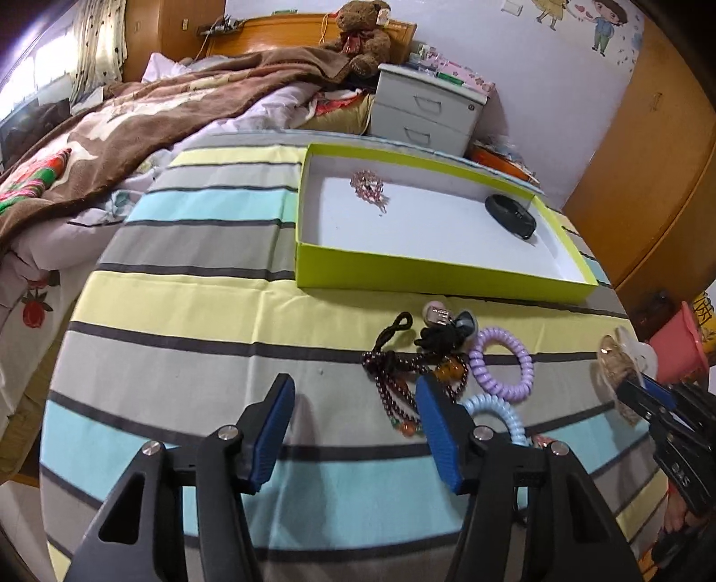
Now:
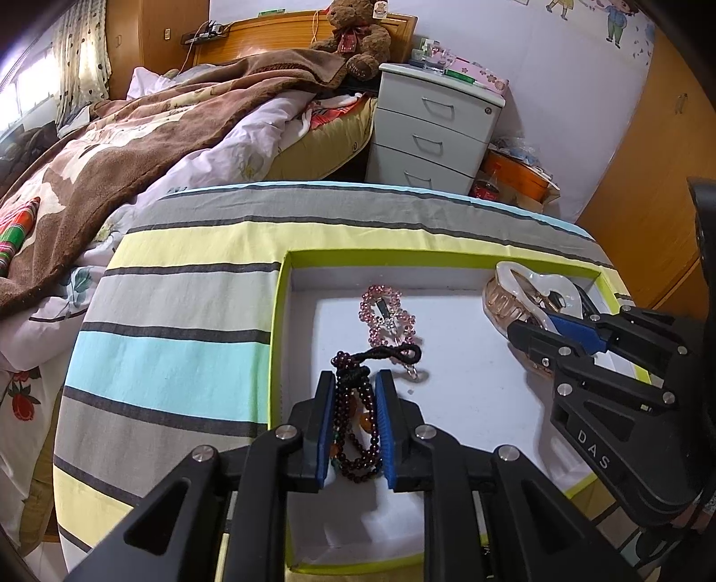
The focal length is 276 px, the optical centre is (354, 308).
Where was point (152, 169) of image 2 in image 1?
[186, 128]
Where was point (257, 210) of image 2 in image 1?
[284, 141]
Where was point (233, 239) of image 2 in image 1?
[269, 152]
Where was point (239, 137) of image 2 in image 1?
[259, 111]
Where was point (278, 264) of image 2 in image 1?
[300, 163]
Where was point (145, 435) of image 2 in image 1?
[197, 232]
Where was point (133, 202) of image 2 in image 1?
[171, 148]
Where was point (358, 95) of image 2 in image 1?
[358, 91]
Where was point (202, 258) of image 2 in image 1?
[247, 159]
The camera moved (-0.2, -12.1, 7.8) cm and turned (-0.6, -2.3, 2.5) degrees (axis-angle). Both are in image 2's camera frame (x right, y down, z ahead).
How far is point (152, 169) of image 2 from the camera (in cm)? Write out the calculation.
Same point in image 1: (186, 128)
Lens distortion: too large to triangulate
Depth by eye ≈ 32.8 cm
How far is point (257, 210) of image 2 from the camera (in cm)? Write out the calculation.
Same point in image 1: (284, 141)
Lens distortion: too large to triangulate
Depth by eye ≈ 21.0 cm
